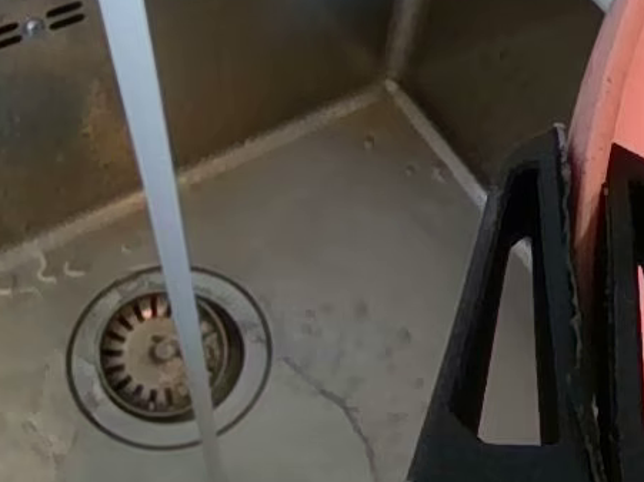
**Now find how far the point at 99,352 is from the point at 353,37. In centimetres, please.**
roughly 25 centimetres

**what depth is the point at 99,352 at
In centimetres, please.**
roughly 59 centimetres

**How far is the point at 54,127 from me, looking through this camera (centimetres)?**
roughly 54 centimetres

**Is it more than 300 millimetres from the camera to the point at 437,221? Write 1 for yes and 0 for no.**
1

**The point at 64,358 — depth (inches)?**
roughly 23 inches

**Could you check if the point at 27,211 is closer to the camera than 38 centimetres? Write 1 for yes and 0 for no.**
0

